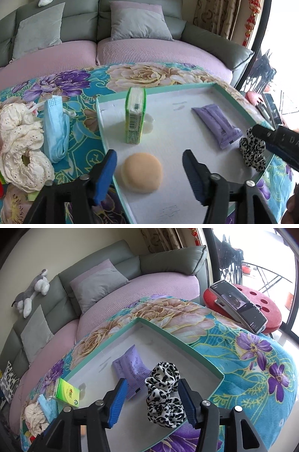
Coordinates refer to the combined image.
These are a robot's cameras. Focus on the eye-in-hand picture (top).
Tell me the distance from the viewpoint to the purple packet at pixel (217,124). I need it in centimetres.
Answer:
20.6cm
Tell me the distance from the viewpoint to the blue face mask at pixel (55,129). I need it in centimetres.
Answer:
13.7cm
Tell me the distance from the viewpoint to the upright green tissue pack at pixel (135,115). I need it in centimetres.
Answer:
14.0cm
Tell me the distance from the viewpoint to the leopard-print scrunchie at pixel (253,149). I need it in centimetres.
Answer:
15.7cm
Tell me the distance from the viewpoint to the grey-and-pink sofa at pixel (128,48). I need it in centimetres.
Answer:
51.8cm
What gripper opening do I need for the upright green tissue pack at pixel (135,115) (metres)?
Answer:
0.021m
